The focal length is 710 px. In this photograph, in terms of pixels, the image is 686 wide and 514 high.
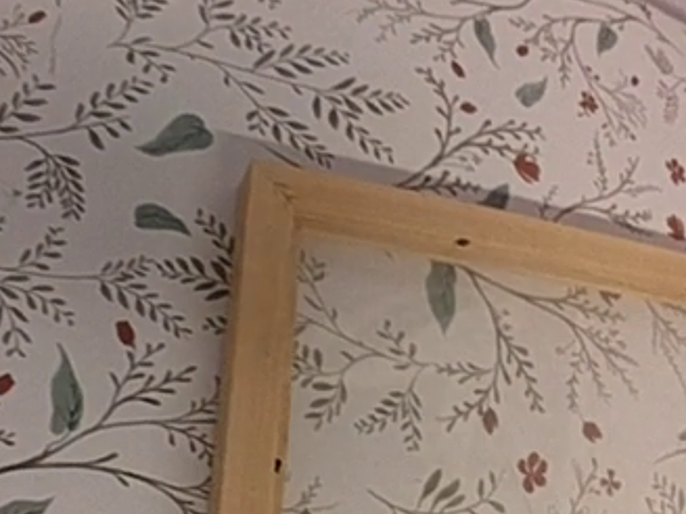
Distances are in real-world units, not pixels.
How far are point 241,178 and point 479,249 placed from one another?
10.4 centimetres

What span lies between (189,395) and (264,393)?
0.111 feet

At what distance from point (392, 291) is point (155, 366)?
104mm

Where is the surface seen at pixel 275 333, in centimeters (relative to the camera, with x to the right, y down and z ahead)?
(-2.4, 2.7, 24.9)

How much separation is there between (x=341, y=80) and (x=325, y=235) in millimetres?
82

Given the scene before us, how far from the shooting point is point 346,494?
0.26 metres

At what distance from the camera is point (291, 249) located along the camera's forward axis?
0.872 ft

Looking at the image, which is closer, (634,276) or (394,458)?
(394,458)

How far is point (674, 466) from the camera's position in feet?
1.06

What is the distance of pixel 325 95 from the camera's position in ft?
1.06

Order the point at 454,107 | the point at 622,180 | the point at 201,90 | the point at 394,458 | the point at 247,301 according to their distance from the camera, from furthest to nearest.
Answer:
the point at 622,180 > the point at 454,107 > the point at 201,90 > the point at 394,458 > the point at 247,301

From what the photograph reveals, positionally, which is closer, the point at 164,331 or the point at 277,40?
the point at 164,331

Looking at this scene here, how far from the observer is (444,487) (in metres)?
0.28

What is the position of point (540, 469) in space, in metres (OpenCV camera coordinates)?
(0.088, 0.093, 0.297)

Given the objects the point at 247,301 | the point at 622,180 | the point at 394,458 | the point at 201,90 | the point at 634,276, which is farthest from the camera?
the point at 622,180

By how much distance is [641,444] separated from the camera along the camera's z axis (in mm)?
321

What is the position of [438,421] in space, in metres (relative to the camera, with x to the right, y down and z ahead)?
(0.040, 0.067, 0.287)

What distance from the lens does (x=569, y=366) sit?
0.32 m

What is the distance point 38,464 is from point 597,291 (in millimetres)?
265

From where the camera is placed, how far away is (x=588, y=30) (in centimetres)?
41.5

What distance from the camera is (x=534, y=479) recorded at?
294mm

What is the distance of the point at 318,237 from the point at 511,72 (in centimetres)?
15.9
